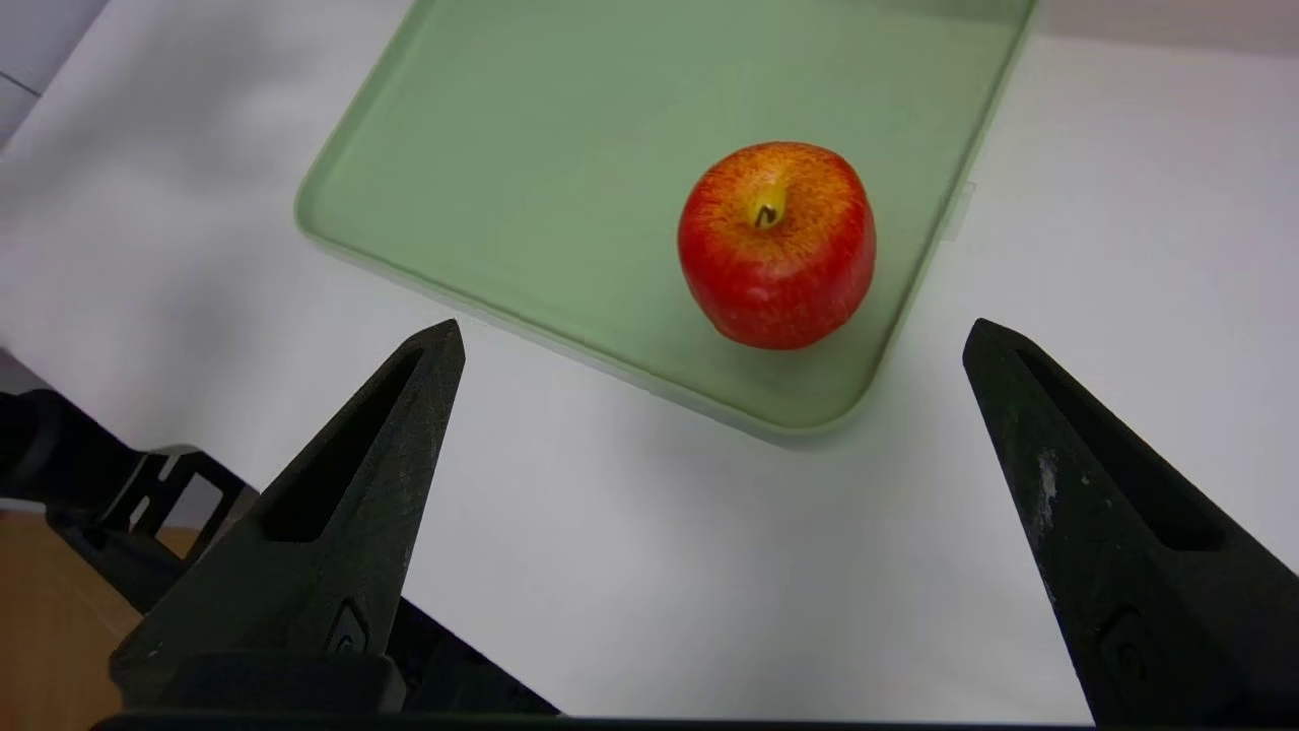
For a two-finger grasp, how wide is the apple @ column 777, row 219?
7.3cm, roughly.
